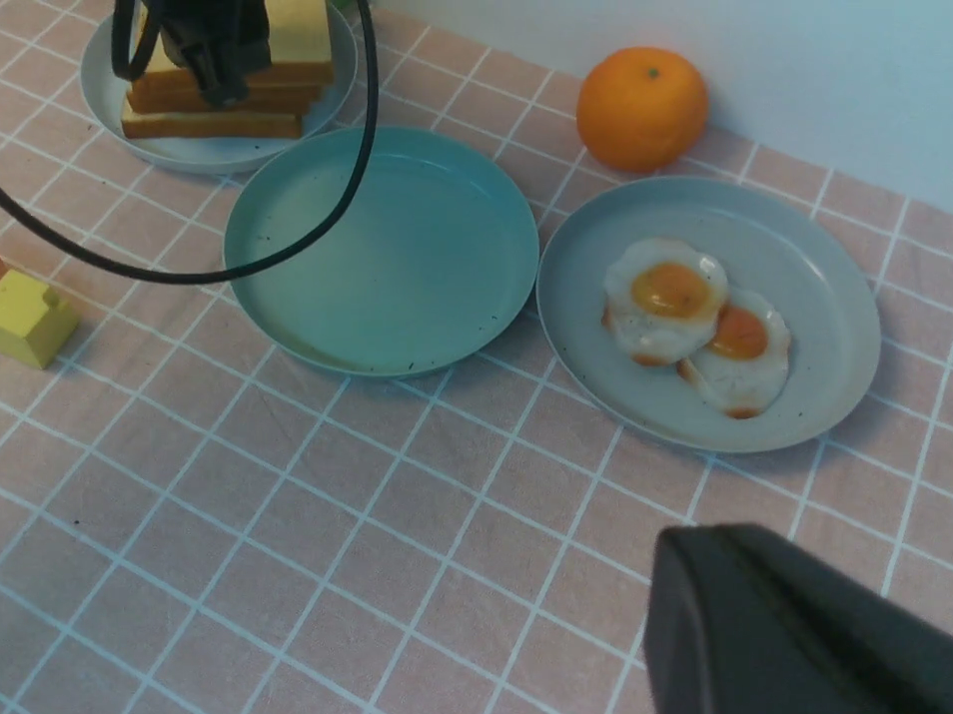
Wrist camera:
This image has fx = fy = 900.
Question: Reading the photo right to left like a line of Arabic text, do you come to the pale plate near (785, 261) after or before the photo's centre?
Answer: before

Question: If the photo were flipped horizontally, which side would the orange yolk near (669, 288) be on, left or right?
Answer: left

